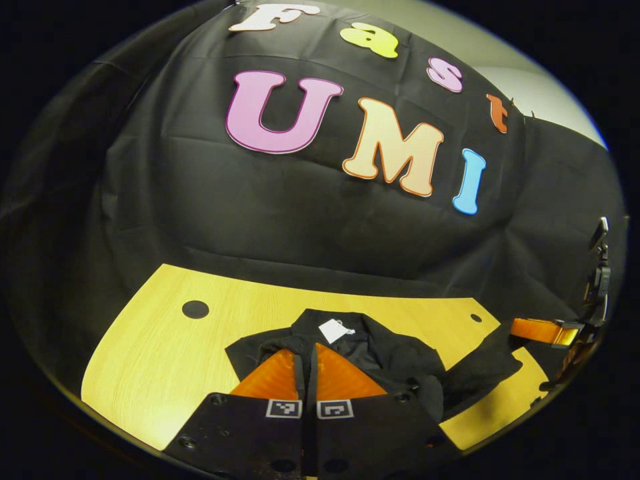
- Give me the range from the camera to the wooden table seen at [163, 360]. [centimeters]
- 18.4 centimeters
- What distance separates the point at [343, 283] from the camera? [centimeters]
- 69.9 centimeters
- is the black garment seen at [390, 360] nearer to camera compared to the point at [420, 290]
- yep
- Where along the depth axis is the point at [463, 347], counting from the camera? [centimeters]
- 36.0 centimeters
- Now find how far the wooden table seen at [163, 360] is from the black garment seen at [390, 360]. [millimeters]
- 353 millimeters
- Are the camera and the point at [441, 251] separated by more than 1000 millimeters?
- nope
